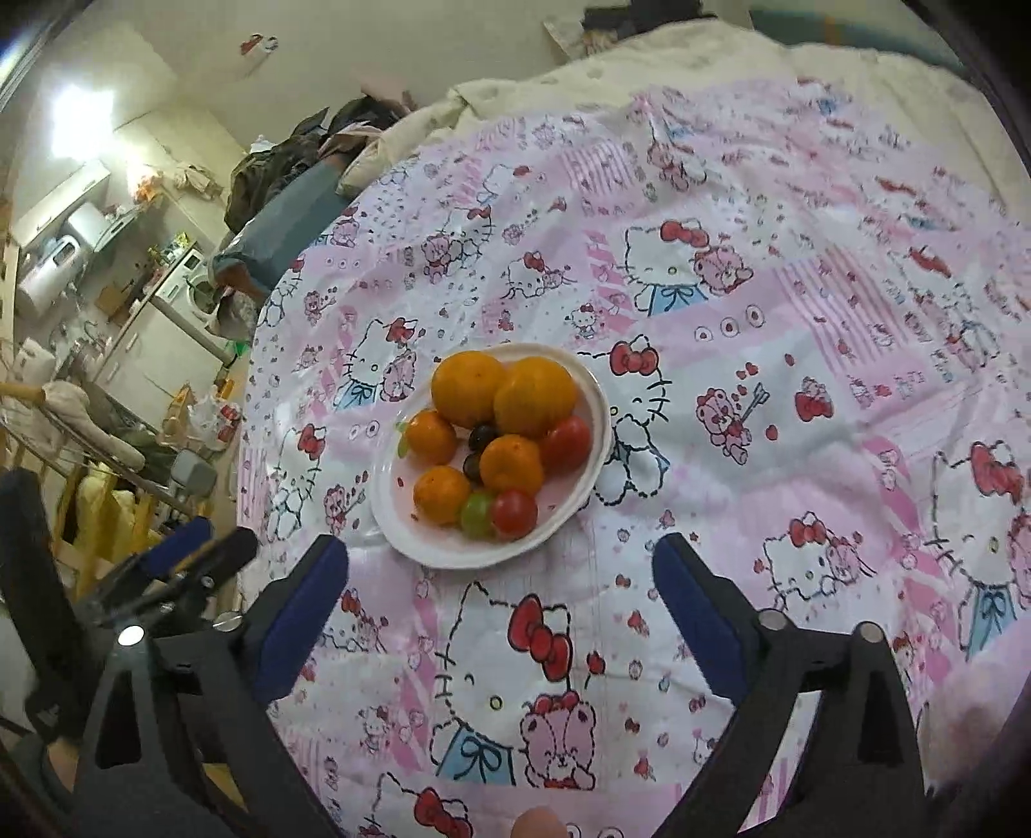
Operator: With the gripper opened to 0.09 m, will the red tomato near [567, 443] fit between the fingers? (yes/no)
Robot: yes
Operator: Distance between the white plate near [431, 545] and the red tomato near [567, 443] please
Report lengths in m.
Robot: 0.117 m
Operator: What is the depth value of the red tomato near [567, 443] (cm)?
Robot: 25.4 cm
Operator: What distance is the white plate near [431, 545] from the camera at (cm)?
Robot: 26.8 cm
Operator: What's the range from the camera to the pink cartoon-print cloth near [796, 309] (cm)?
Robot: 22.3 cm
